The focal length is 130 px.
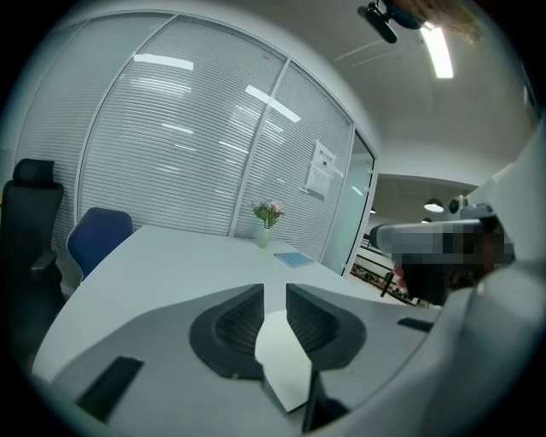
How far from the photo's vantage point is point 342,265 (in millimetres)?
1937

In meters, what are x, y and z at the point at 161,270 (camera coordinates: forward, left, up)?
(0.299, 0.343, -0.157)

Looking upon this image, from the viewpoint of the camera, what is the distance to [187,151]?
1.953ft

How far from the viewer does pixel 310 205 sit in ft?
3.808

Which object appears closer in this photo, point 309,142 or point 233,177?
point 233,177

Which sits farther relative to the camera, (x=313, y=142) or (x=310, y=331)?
(x=313, y=142)

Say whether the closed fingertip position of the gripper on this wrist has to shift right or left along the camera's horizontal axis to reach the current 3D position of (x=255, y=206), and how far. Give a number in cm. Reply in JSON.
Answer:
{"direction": "left", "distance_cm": 11.3}

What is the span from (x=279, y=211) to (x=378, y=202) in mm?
5718

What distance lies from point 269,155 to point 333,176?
2.479ft

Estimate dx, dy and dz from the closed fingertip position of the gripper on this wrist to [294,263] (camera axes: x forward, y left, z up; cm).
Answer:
(55.0, -10.1, -18.2)

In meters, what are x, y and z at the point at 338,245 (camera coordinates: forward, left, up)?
(1.714, -0.919, -0.374)

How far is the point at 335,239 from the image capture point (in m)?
1.635

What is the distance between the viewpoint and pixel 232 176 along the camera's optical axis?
76.7cm

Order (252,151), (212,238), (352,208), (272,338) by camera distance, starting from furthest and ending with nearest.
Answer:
(352,208)
(252,151)
(212,238)
(272,338)

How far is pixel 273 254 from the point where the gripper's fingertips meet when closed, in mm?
630

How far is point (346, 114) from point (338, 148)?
0.524m

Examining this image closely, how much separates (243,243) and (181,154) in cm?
64.7

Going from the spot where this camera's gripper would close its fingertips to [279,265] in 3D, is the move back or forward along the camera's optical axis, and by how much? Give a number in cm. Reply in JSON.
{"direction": "forward", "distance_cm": 50.0}

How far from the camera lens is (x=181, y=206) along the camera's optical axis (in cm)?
65.0

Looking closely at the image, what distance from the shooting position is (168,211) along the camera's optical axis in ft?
2.020

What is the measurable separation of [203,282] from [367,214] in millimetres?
2333

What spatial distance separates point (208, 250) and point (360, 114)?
236.2 cm

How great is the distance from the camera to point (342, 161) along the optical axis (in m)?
1.279

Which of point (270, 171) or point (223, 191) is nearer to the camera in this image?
point (223, 191)

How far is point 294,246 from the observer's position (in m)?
1.169

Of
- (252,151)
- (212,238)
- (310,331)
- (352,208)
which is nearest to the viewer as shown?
(310,331)

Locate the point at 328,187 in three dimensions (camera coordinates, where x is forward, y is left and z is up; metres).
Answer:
(1.240, -0.561, 0.332)
